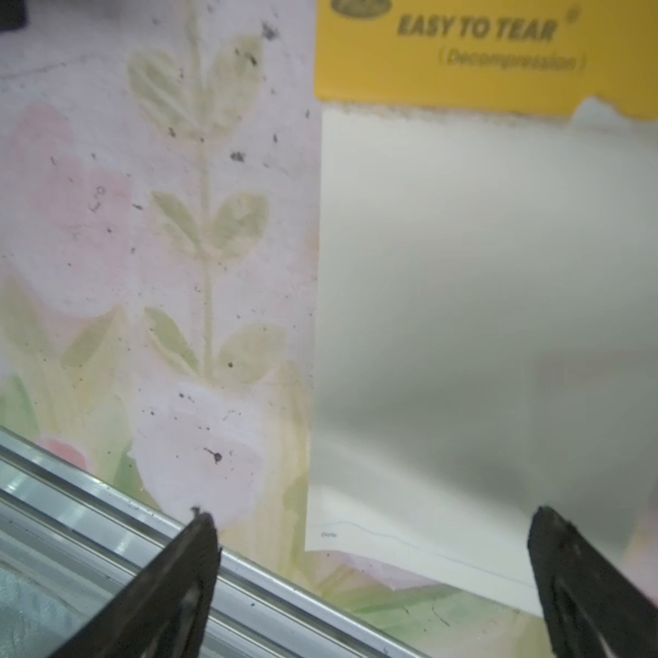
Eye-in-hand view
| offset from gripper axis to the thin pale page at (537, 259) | right: 3.9 centimeters, up: 6.1 centimeters |
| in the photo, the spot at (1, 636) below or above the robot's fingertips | below |
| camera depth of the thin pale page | 8.8 centimeters |
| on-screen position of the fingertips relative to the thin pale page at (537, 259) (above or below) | below |
